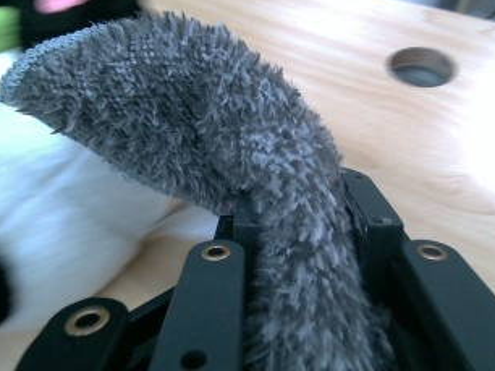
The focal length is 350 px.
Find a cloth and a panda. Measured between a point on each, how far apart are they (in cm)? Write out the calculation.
Cloth: at (199, 120), depth ≈ 10.1 cm
Panda: at (54, 193), depth ≈ 13.3 cm
Offset in the image plane ≈ 6.6 cm
Depth offset = 13.3 − 10.1 = 3.2 cm
Distance = √(offset in the image plane² + depth offset²) = √(6.6² + 3.2²) = 7.3 cm
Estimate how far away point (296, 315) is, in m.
0.066
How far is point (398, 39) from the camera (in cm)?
29.1
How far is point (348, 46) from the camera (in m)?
0.291
